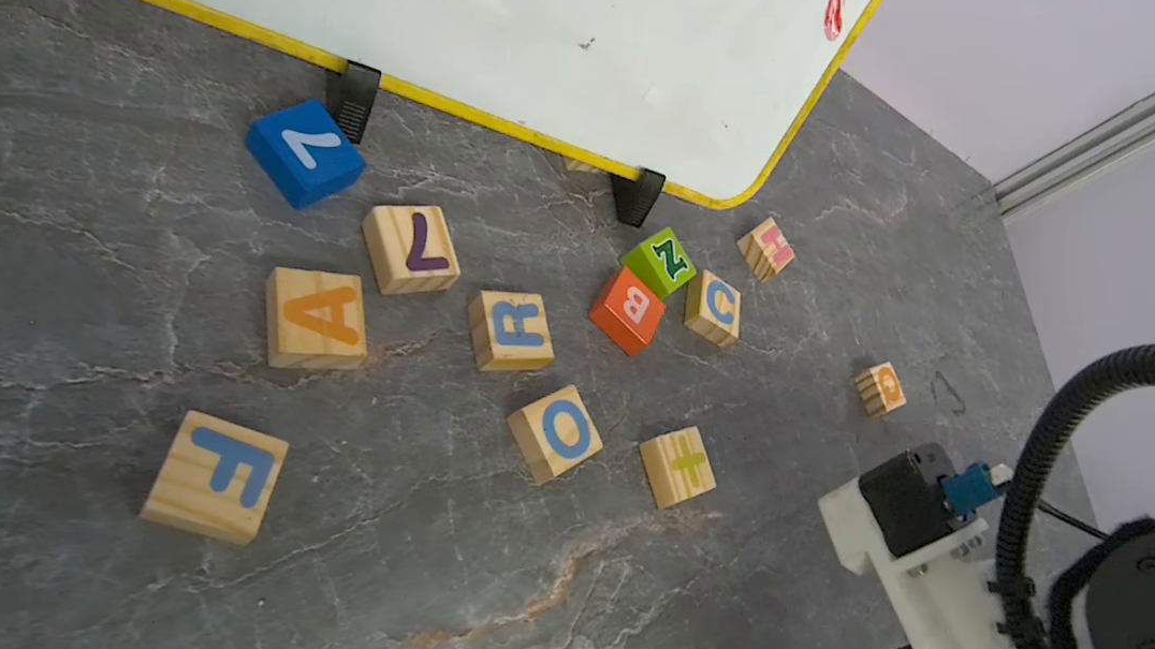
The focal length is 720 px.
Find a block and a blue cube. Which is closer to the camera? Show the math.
Block: at (222, 465), depth ≈ 22.3 cm
Blue cube: at (301, 147), depth ≈ 27.7 cm
Depths: 22.3 < 27.7
Answer: block
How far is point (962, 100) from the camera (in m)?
0.751
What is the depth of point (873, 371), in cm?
49.8
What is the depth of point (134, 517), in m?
0.217
